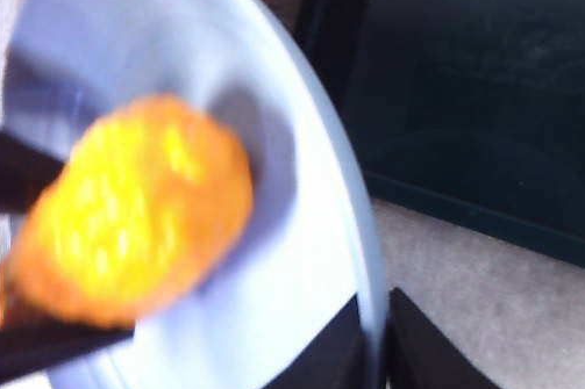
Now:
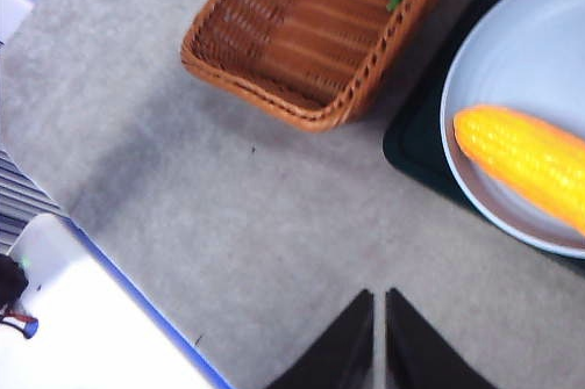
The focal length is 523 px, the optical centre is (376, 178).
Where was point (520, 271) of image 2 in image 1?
[482, 275]
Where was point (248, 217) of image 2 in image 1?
hidden
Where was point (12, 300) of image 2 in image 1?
out of view
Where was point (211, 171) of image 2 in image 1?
hidden
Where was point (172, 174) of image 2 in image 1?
hidden
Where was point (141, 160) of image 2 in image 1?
hidden
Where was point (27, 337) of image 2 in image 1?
out of view
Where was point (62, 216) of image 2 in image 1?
out of view
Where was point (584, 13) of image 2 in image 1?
out of view
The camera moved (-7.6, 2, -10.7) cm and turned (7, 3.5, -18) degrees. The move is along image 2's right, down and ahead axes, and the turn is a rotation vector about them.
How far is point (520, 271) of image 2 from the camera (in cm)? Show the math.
Match in image 1: (482, 275)
Lens distortion: small
Without the rotation = (482, 275) rotated by (-7, -3.5, 18) degrees = (407, 365)
Parallax in x = 407 - 520 = -113 px
Pixels from centre = 407 - 376 = 31 px
Depth = (focal length * move right - pixels from centre * move ahead) / parallax = (523 * (-7.6) - 31 * (-10.7)) / (-113) = (-3974.8 - (-331.7)) / (-113) = -3643.1 / (-113) = 32.2 cm
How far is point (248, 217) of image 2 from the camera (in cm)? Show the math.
Match in image 1: hidden, so can't triangulate
Depth by eye ≈ 42.4 cm
